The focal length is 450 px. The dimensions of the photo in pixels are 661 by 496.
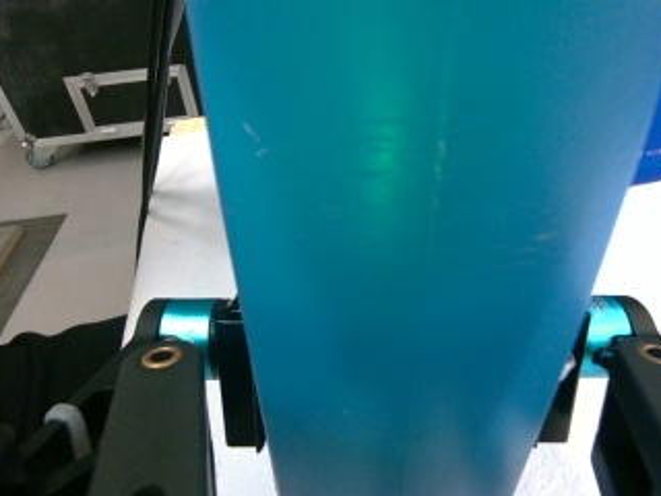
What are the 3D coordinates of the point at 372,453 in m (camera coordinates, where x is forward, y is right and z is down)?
(0.069, 0.007, 0.032)

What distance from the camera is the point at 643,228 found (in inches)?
11.62

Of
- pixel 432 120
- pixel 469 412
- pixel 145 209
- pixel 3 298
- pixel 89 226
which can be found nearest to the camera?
pixel 432 120

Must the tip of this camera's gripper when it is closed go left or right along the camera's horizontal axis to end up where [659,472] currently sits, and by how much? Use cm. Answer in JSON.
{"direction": "right", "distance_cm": 3.0}

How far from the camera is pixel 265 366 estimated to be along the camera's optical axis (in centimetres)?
6.8

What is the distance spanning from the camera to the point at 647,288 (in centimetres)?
25.3

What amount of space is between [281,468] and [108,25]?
2.432 m

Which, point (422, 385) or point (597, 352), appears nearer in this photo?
point (422, 385)

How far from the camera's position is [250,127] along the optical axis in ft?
0.156

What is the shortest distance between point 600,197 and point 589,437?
0.598ft

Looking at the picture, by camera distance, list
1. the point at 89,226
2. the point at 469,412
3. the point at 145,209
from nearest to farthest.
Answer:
the point at 469,412 < the point at 145,209 < the point at 89,226

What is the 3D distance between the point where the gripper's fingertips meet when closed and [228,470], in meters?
0.129

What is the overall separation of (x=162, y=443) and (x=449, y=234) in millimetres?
42

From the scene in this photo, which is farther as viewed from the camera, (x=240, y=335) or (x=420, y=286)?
(x=240, y=335)

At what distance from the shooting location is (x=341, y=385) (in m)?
0.063

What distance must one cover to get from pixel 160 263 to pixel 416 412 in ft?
0.883

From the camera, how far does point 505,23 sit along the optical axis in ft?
0.124

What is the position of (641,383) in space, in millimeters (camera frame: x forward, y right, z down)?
(64, 45, 20)

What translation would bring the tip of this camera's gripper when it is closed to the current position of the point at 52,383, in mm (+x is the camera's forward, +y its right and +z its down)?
(235, -225, 99)

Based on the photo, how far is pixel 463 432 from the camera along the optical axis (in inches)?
2.63

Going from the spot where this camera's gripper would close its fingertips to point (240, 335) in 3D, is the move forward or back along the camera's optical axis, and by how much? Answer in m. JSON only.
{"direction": "back", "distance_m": 0.028}

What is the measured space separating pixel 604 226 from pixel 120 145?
2674mm

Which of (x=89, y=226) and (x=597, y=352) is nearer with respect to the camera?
(x=597, y=352)

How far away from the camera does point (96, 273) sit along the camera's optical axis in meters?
1.557

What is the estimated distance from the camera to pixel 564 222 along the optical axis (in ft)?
0.165

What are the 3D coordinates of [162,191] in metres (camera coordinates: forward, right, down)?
(0.375, -0.140, -0.047)
